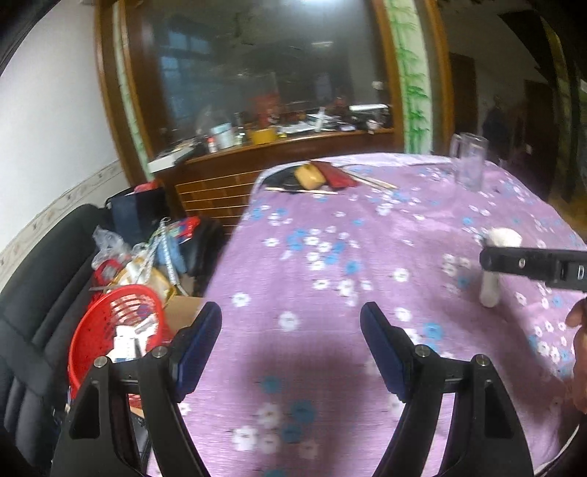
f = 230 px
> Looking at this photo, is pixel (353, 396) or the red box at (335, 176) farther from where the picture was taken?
the red box at (335, 176)
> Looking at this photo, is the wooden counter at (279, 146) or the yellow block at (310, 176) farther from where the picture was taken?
the wooden counter
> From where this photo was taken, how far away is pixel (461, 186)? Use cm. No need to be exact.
approximately 48 centimeters
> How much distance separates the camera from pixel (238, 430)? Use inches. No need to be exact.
approximately 6 inches
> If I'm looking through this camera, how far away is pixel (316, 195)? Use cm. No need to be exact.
approximately 54 centimeters
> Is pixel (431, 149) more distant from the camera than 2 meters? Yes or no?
no
